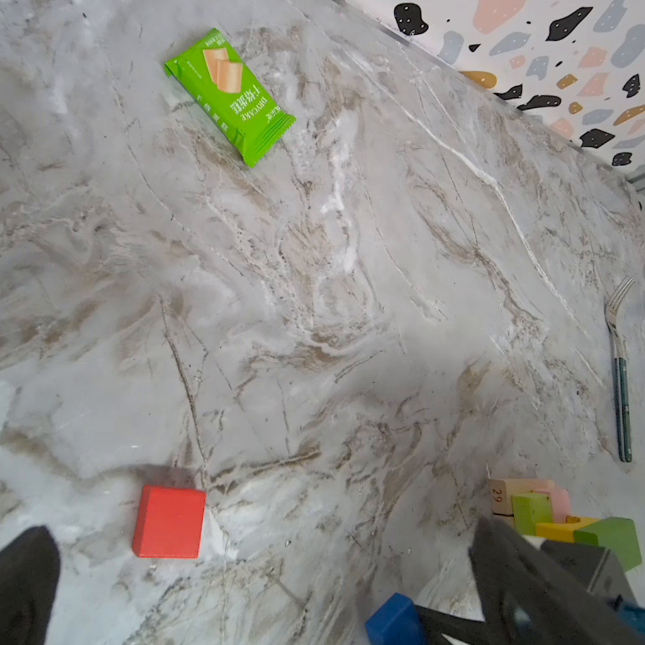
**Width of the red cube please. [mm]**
About 33 mm.

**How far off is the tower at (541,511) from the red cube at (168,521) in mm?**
About 302 mm.

